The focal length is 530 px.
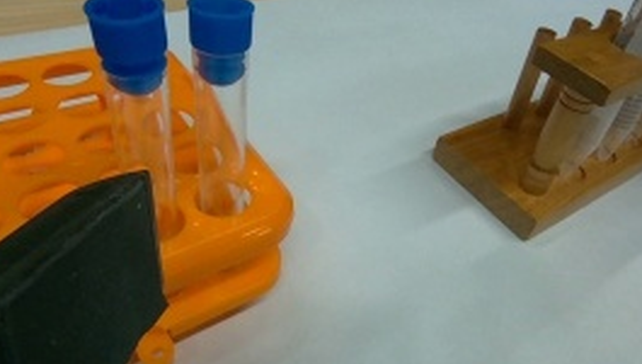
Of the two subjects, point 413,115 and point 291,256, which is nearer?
point 291,256

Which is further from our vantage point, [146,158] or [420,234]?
[420,234]

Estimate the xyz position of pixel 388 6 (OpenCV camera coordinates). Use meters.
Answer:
(0.054, -0.139, 0.411)

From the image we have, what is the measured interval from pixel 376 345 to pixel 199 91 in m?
0.112

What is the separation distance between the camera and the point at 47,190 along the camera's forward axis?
17.1cm

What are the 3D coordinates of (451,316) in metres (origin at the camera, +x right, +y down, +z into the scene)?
(0.053, 0.054, 0.207)

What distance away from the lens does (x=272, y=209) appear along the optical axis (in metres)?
0.174

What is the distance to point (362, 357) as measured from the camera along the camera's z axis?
0.625ft

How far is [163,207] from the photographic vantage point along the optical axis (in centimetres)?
15.7

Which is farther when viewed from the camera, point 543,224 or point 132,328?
point 543,224

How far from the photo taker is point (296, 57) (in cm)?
33.7

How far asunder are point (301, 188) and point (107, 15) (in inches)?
5.69

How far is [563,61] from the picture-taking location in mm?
196

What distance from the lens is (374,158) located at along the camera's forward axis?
10.74 inches

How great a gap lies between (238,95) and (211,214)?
4.3 centimetres

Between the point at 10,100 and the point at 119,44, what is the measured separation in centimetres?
10.7

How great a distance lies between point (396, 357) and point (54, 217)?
0.146 metres

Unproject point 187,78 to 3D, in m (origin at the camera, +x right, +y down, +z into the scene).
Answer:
(-0.055, -0.043, 0.223)

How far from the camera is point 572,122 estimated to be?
8.45 inches

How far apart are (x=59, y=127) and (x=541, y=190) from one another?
203mm

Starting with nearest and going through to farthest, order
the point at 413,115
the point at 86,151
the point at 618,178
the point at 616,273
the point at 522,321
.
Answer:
the point at 86,151
the point at 522,321
the point at 616,273
the point at 618,178
the point at 413,115

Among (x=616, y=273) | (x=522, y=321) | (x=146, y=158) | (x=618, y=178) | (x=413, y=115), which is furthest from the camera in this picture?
(x=413, y=115)

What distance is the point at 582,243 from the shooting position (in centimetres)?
24.4
